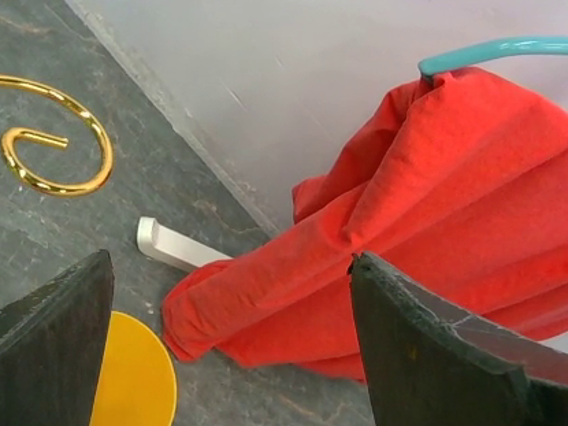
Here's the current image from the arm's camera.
<question>If depth keying removed only the more distant of the yellow cup located at (134,402) and the white stand leg located at (162,244), would the white stand leg located at (162,244) disappear from the picture? Answer in JSON.</question>
<answer>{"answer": "yes"}</answer>
<question>As the wrist camera sees it, which direction, right or left, takes the gripper away from contact with the yellow cup located at (134,402)? Answer in JSON.</question>
<answer>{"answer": "right"}</answer>
<question>Taking the top-left corner as the origin, which would have the minimum y pixel coordinate, the white stand leg located at (162,244) or the yellow cup located at (134,402)? Answer in JSON.</question>
<answer>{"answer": "the white stand leg"}</answer>
<question>With one ping from a sonar on the camera, would it pick up the echo off the white stand leg located at (162,244) before the one off the yellow cup located at (134,402)? Answer in JSON.</question>
<answer>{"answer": "no"}</answer>
